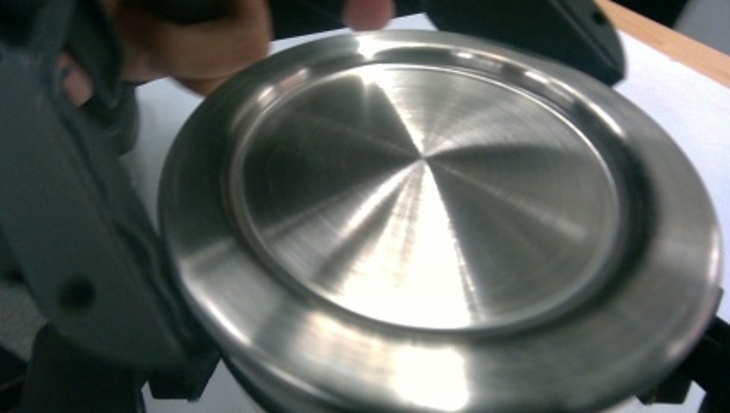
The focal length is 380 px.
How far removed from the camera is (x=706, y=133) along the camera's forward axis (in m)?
0.30

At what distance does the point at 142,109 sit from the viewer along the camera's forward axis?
1.122ft

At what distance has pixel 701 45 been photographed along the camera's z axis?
1.426 feet

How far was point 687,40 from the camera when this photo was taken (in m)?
0.44

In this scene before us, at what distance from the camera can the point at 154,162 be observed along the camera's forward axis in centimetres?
29.6

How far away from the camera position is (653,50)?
38.5 centimetres

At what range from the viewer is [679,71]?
35.9 centimetres

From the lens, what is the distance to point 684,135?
0.30m
